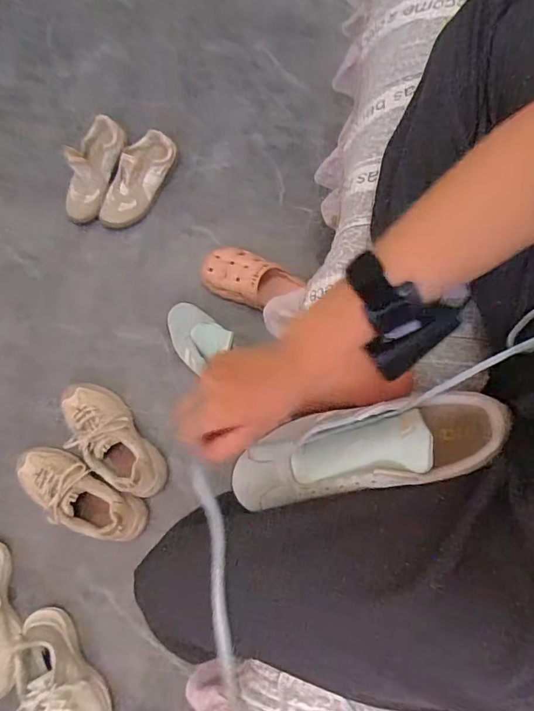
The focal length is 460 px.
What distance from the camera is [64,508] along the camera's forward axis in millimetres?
796

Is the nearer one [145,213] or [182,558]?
[182,558]

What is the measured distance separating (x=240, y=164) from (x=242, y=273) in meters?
0.247

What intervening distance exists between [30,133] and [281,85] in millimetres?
570

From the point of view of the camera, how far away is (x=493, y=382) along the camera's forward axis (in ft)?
1.273

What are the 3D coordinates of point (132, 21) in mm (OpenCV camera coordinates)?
(-309, -768, 1054)

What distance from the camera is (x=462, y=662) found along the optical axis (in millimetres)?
331

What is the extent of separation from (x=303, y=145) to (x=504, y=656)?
0.985m

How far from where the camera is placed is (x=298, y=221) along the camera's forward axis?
103.3 cm

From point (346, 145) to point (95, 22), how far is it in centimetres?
79.9

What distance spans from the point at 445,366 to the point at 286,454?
7.61 inches

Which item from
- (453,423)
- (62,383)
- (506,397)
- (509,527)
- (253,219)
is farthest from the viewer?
(253,219)

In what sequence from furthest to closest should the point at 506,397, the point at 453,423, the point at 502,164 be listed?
1. the point at 453,423
2. the point at 506,397
3. the point at 502,164

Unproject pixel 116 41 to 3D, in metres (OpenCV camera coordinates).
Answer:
(-0.350, -0.732, 1.067)

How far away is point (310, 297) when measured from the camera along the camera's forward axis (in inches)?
21.98

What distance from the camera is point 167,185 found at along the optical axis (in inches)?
39.78

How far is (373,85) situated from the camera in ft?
1.918

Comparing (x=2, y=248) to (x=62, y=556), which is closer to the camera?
(x=62, y=556)

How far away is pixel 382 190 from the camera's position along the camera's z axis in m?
0.536

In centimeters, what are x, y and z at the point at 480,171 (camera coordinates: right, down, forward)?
(12.6, -10.9, 27.2)

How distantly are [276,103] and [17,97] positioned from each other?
59.0cm

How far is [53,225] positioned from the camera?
39.15 inches

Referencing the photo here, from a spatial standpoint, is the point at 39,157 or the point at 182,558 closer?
the point at 182,558
